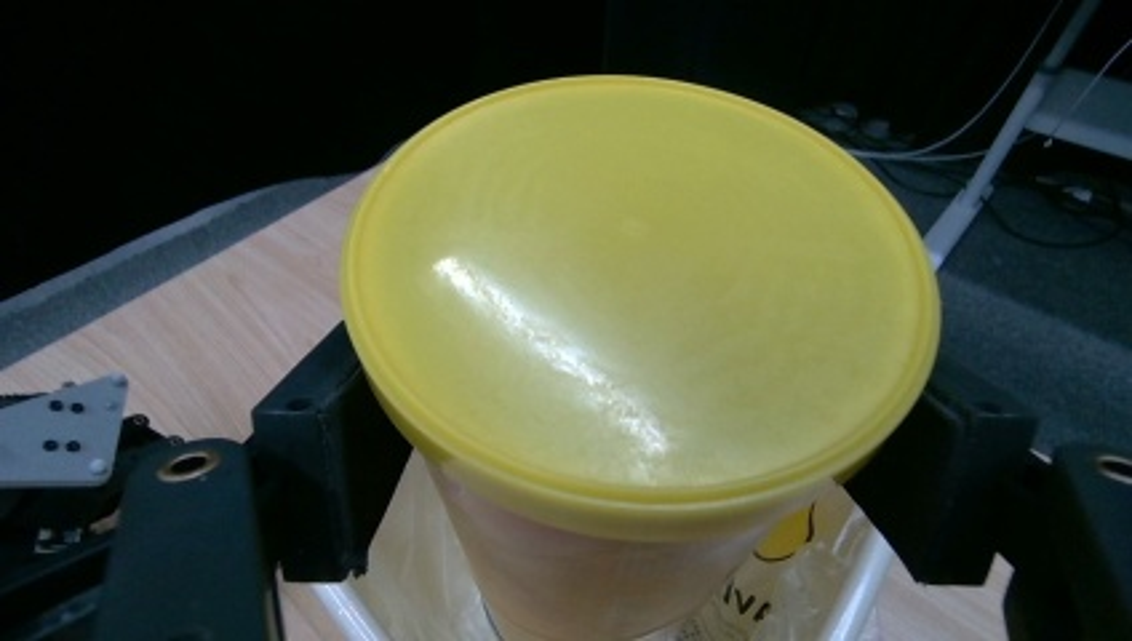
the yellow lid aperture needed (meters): 0.070
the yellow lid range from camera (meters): 0.069
